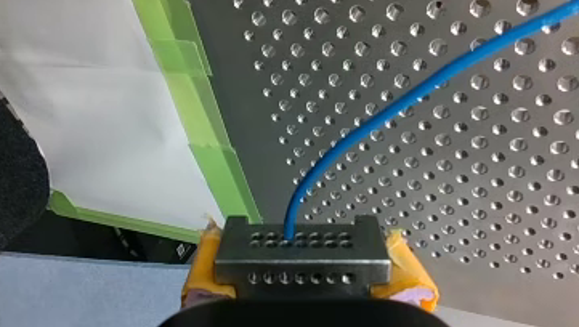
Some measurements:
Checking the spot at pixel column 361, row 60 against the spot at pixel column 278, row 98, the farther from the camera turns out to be the spot at pixel column 278, row 98.
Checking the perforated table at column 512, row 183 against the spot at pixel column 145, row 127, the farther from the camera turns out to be the spot at pixel column 145, row 127.
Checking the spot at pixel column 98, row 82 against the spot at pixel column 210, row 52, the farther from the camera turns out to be the spot at pixel column 98, row 82.
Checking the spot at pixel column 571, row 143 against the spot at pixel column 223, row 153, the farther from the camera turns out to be the spot at pixel column 223, row 153.
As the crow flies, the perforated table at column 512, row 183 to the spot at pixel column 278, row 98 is 15.3 centimeters.
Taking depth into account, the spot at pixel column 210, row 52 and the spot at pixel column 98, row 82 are 13.2 centimeters apart.
